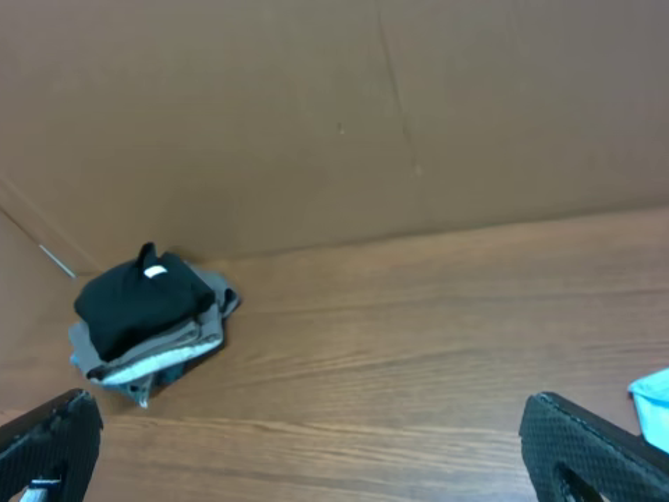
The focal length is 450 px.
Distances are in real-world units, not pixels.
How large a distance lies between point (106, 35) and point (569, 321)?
2.603 feet

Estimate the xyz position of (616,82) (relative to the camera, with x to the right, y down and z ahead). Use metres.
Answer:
(0.382, -0.228, 0.629)

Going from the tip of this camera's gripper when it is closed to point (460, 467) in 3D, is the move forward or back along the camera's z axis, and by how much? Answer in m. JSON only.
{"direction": "forward", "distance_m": 0.445}

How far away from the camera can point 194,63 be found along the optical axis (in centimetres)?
67.9

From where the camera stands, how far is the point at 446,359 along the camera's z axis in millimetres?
653

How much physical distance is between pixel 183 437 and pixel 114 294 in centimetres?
28.4

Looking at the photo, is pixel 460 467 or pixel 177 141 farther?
pixel 177 141

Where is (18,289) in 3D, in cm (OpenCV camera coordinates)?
(-75.2, 9.2, 102.9)

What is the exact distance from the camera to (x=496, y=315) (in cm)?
67.9

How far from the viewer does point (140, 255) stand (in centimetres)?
88.6

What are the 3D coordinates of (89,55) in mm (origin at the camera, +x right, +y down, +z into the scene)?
(-389, -311, 691)

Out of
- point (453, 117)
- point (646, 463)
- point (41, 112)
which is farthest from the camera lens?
point (41, 112)

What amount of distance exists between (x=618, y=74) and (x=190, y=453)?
802 mm

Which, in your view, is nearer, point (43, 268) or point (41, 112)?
point (41, 112)

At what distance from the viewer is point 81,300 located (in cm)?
80.3

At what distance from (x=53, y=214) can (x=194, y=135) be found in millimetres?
458

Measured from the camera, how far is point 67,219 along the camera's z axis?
98.7 cm

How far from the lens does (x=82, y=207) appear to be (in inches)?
37.27

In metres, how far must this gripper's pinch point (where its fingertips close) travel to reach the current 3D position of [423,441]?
0.535

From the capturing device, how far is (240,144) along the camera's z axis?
0.776 metres

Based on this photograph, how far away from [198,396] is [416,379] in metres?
0.355

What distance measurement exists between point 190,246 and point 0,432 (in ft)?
3.142

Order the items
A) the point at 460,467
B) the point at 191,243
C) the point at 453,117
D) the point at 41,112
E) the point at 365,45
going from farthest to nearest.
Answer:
1. the point at 191,243
2. the point at 41,112
3. the point at 453,117
4. the point at 365,45
5. the point at 460,467

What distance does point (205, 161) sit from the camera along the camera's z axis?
81.1 centimetres

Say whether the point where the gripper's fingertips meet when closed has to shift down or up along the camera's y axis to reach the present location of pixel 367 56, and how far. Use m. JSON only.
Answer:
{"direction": "up", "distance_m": 0.310}

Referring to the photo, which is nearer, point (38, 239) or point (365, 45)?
point (365, 45)

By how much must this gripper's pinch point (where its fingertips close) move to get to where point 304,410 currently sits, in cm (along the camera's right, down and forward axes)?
(-3.9, 19.9, 56.4)
